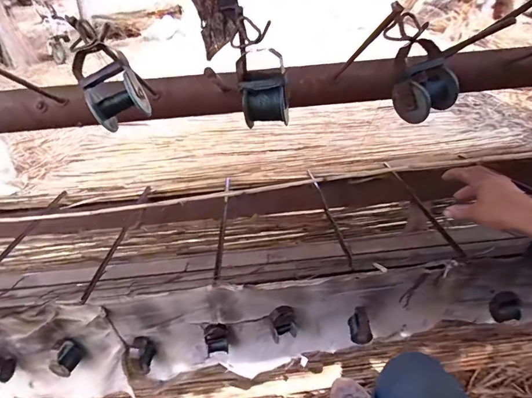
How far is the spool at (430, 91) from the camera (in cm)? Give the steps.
Endpoints: (394, 108), (456, 76)
Physical size ≈ 7.4 cm
Size in pixels = √((456 − 394)² + (108 − 76)²) = 70 px
Focal length ≈ 360 px
Distance from the camera = focal length × physical size / size in pixels = 360 × 7.4 / 70 = 38.1 cm
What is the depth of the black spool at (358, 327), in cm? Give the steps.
Endpoints: (356, 307), (365, 344)
Physical size ≈ 8.4 cm
Size in pixels = √((365 − 356)² + (344 − 307)²) = 38 px
Distance from the camera = focal length × physical size / size in pixels = 360 × 8.4 / 38 = 79.6 cm
